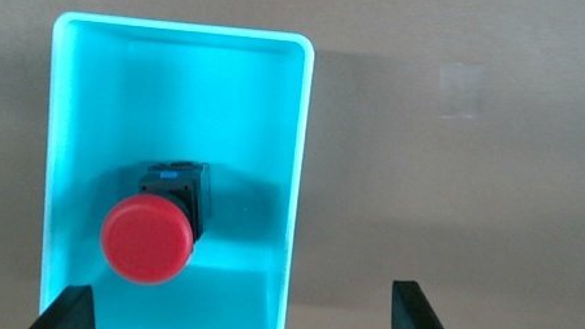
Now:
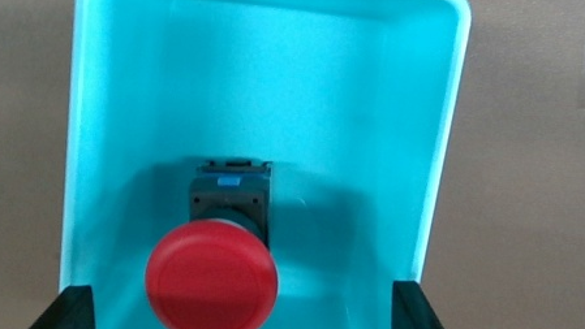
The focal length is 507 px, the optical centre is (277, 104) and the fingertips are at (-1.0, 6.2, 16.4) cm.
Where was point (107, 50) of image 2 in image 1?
[76, 85]
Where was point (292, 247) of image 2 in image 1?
[227, 228]
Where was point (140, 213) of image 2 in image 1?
[106, 204]
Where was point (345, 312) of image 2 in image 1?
[263, 274]
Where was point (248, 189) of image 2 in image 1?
[182, 179]
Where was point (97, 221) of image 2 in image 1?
[70, 203]
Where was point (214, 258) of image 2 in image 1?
[145, 220]
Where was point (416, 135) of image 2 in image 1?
[292, 137]
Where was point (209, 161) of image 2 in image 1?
[159, 163]
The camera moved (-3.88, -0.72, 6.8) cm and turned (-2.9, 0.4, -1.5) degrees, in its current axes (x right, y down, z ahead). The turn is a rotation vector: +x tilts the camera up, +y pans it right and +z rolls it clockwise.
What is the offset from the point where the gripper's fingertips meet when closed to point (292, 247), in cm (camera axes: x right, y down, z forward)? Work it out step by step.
In image 1: (227, 228)
Lens distortion: small
With the camera's turn undone = (227, 228) rotated by (2.9, -0.4, 1.5) degrees = (221, 200)
Disparity in x = 221 - 292 = -71 px
Pixels from centre = 221 - 277 = -56 px
Depth = (focal length * move right - pixels from centre * move ahead) / disparity = (507 * (-3.88) - (-56) * 6.8) / (-71) = (-1967.16 - (-380.8)) / (-71) = -1586.36 / (-71) = 22.3 cm
Right of the camera = (x - centre x) * depth / focal length = (292 - 277) * 22.3 / 507 = 0.7 cm
Down from the camera = (y - centre y) * depth / focal length = (247 - 104) * 22.3 / 507 = 6.3 cm
From the fingertips = (right, down, depth) - fingertips = (0.7, 6.3, 22.3) - (-1.0, 6.2, 16.4) = (1.7, 0.1, 5.9) cm
Is that point where the fingertips would close? no
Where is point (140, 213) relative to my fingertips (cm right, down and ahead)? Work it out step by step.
In image 1: (106, 204)
Lens distortion: small
With the camera's turn undone = (106, 204) rotated by (2.9, -0.4, 1.5) degrees = (101, 173)
Disparity in y = 173 - 213 = -40 px
Pixels from centre = 173 - 104 = 69 px
Depth = (focal length * move down - pixels from centre * move ahead) / disparity = (507 * (-0.72) - 69 * 6.8) / (-40) = (-365.04 - 469.2) / (-40) = -834.24 / (-40) = 20.9 cm
Right of the camera = (x - centre x) * depth / focal length = (140 - 277) * 20.9 / 507 = -5.6 cm
Down from the camera = (y - centre y) * depth / focal length = (213 - 104) * 20.9 / 507 = 4.5 cm
From the fingertips = (right, down, depth) - fingertips = (-5.6, 4.5, 20.9) - (-1.0, 6.2, 16.4) = (-4.6, -1.7, 4.5) cm
Is that point where the fingertips would close? no
